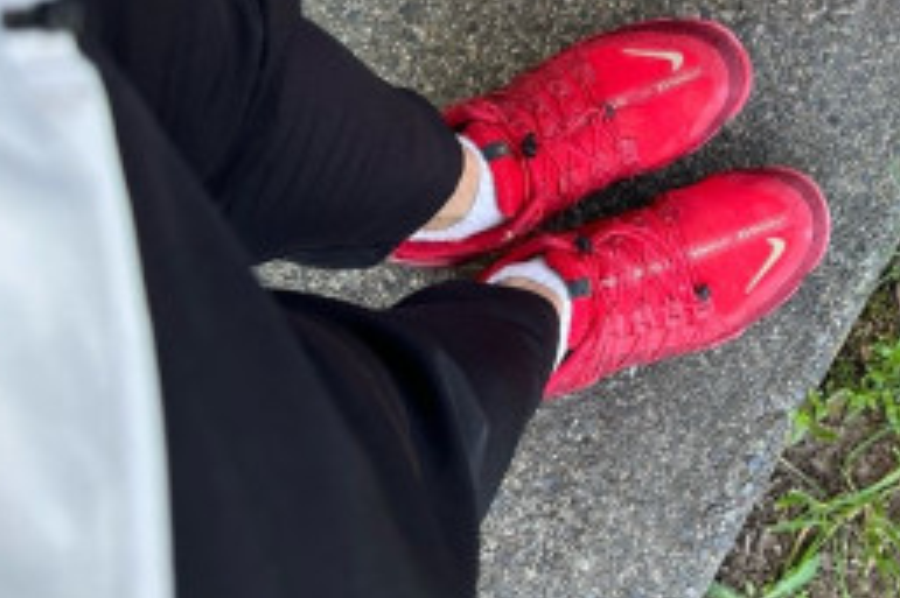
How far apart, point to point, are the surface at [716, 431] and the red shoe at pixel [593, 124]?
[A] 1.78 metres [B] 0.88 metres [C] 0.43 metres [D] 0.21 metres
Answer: D
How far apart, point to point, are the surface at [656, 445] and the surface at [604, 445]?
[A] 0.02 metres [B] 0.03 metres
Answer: B
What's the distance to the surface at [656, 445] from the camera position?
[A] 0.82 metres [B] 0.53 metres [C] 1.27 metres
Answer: C
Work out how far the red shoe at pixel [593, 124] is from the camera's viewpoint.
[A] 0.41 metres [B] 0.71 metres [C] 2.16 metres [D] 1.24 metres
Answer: D
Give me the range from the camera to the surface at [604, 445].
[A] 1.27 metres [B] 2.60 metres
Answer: A
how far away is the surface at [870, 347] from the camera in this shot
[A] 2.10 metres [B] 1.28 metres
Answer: B
